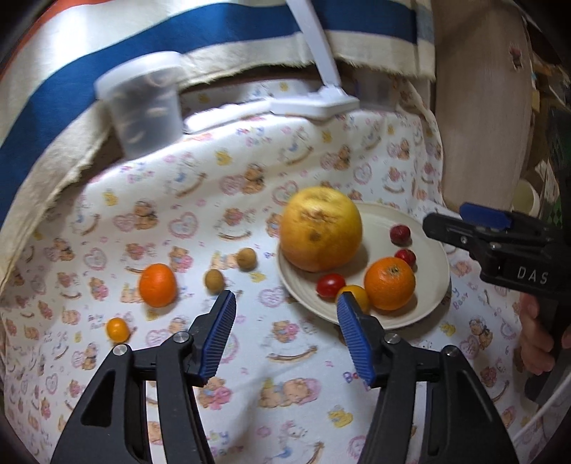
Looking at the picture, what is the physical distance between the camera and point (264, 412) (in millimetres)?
127

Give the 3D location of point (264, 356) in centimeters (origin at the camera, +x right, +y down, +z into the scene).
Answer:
(-1.7, 10.1, 16.7)

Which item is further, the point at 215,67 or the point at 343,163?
the point at 343,163

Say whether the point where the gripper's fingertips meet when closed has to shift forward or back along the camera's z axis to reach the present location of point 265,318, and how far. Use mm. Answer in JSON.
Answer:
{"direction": "forward", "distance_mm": 67}

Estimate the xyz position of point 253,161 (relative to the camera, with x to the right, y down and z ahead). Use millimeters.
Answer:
(-34, -85, 233)

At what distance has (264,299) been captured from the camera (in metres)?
0.216

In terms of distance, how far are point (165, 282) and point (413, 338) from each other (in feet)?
0.814

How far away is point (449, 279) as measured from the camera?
0.559 feet

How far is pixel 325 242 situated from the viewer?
190 mm

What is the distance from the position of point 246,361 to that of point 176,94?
282 millimetres

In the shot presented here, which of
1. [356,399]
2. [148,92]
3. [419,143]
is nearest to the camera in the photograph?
[356,399]

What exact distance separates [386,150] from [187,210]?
30.7 centimetres

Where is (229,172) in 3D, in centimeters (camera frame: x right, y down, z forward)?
(-6.0, -7.2, 22.7)

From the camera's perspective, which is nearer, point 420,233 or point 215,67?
point 215,67

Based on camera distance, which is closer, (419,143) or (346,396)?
(346,396)

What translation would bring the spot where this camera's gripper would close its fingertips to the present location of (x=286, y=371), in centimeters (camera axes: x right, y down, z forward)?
(0.2, 7.3, 2.5)

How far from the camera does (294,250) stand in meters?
0.204

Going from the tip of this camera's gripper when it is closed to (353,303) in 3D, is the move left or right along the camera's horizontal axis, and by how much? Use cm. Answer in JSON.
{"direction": "right", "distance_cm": 3.4}

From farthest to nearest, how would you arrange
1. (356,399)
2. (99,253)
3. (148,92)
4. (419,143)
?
1. (419,143)
2. (99,253)
3. (148,92)
4. (356,399)

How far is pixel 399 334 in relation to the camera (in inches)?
6.55

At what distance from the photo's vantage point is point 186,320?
0.650 ft

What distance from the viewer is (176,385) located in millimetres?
49

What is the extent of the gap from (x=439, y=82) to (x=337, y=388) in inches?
19.33

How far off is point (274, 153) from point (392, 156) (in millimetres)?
207

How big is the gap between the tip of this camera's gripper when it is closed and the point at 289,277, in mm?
86

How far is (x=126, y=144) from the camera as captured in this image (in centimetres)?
17.7

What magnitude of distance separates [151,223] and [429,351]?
0.265m
